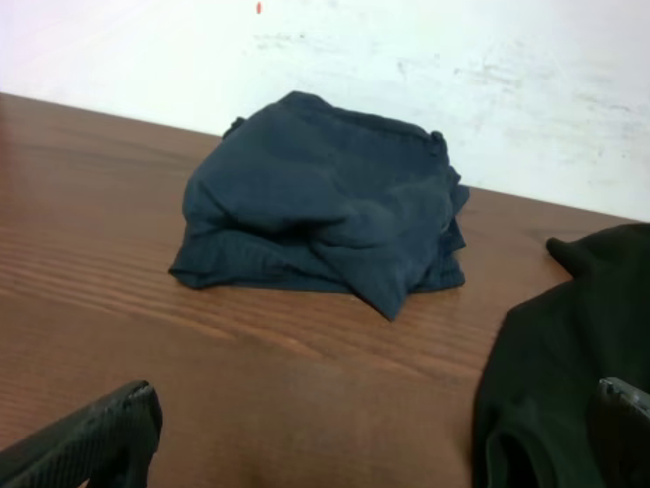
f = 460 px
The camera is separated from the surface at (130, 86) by 61 centimeters.
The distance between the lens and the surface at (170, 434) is 26 centimeters.
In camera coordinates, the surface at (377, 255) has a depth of 35 centimeters.
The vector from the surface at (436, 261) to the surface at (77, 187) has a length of 35 centimeters.
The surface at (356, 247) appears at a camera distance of 35 centimeters.
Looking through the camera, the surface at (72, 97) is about 64 centimeters away.
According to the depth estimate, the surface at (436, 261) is 39 centimeters from the camera.
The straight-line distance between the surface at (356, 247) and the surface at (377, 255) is 2 centimeters.
